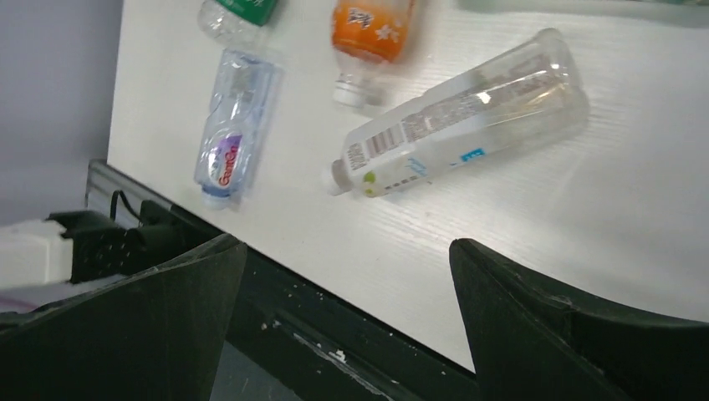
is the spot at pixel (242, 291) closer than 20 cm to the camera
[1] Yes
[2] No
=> 2
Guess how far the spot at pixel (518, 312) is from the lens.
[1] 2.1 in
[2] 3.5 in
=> 2
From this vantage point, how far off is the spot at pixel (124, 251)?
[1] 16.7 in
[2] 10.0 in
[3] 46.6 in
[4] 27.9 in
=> 1
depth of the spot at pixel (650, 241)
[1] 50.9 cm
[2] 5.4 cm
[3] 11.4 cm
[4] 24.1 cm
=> 4
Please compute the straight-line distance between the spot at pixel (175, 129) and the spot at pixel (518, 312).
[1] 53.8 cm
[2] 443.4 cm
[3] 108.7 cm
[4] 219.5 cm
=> 1
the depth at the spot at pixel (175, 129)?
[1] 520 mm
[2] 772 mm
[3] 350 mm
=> 1
